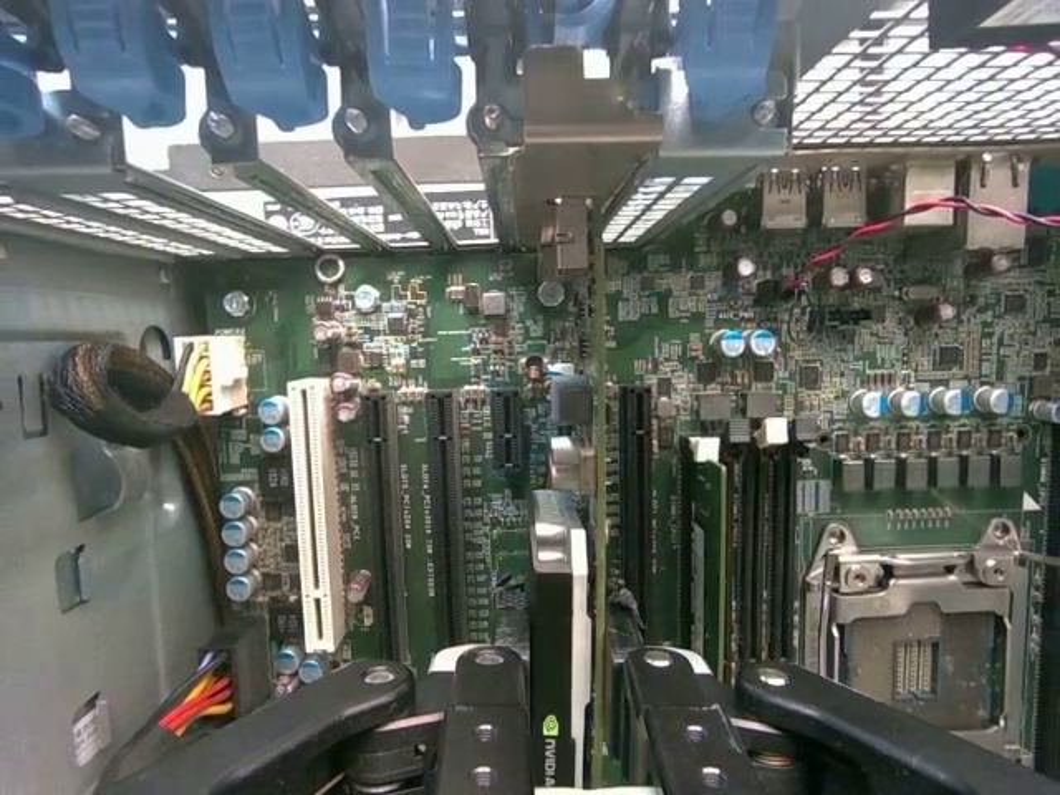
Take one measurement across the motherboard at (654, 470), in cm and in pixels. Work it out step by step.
True size ≈ 27.3 cm
Edges: (219, 441), (1042, 497)
Size in the image = √((1042 − 219)² + (497 − 441)²) = 825 px
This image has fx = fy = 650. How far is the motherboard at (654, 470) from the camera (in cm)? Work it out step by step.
Depth = focal length × true size / size in the image = 650 × 27.3 / 825 = 21.5 cm
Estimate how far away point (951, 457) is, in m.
0.210
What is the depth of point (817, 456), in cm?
21.3
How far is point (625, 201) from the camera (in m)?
0.130
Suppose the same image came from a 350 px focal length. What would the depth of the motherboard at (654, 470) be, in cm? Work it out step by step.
Depth = focal length × true size / size in the image = 350 × 27.3 / 825 = 11.6 cm
